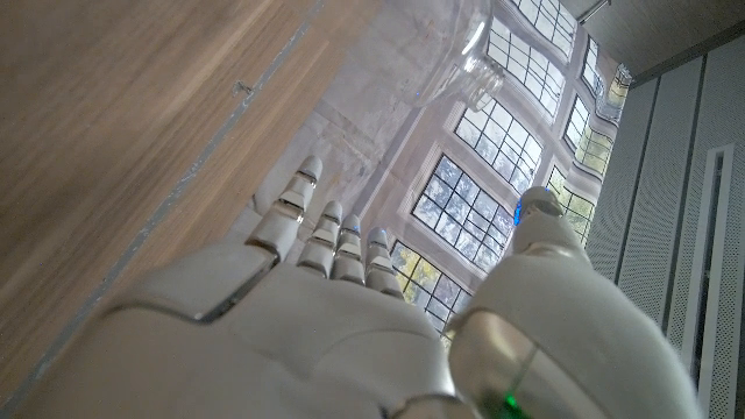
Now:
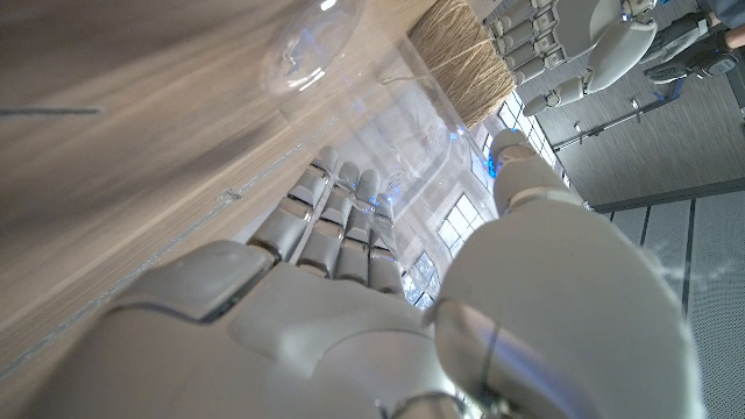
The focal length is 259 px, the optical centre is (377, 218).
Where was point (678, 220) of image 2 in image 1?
out of view
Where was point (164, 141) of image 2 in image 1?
out of view
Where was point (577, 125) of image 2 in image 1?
out of view
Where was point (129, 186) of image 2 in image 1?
[151, 17]
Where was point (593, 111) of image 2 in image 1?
out of view
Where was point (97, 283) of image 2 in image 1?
[162, 170]
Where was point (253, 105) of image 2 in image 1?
out of view
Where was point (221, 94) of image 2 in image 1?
out of view
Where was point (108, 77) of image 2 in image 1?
out of view
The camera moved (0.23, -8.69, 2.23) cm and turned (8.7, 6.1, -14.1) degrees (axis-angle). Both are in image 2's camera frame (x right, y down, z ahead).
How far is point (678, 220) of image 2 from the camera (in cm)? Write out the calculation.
Same point in image 1: out of view, so can't triangulate
Depth ≈ 155.6 cm
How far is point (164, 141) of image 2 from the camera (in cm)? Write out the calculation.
Same point in image 1: out of view, so can't triangulate
Depth ≈ 10.3 cm
